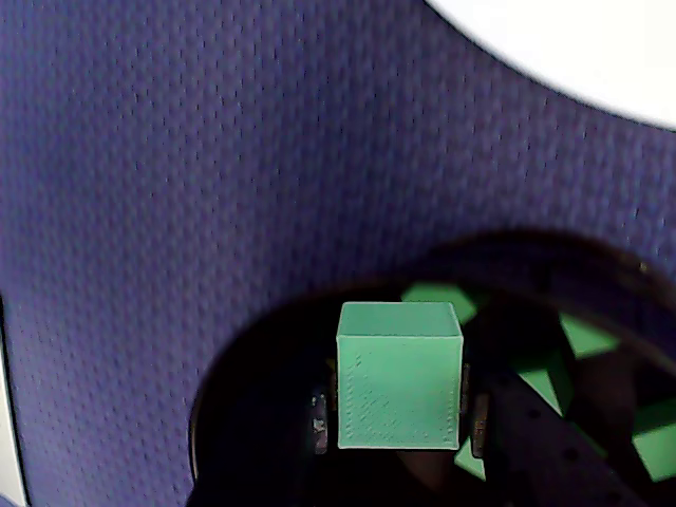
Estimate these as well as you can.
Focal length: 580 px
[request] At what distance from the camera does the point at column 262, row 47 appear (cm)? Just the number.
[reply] 18.0
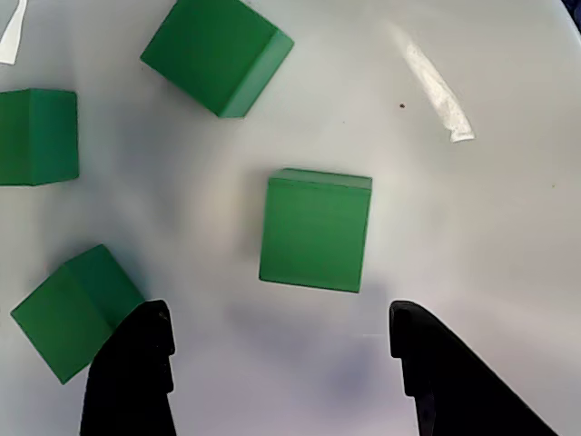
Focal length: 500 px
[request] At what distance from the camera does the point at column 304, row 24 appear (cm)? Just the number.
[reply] 11.0
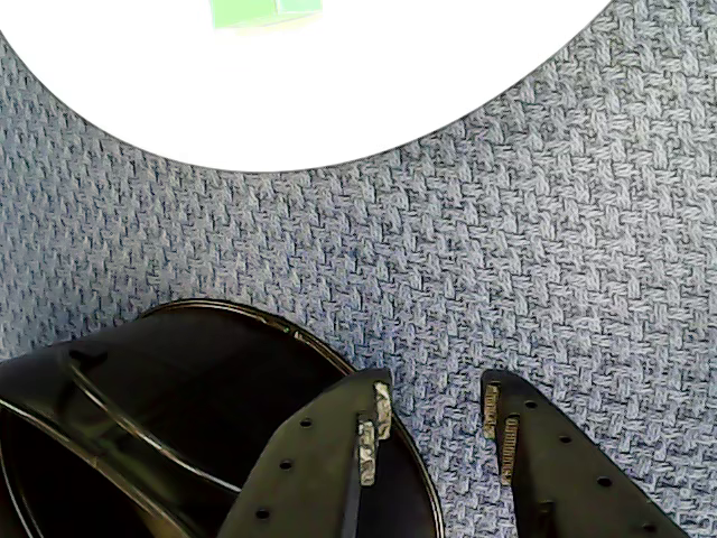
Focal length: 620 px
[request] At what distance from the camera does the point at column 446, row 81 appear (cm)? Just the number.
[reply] 14.0
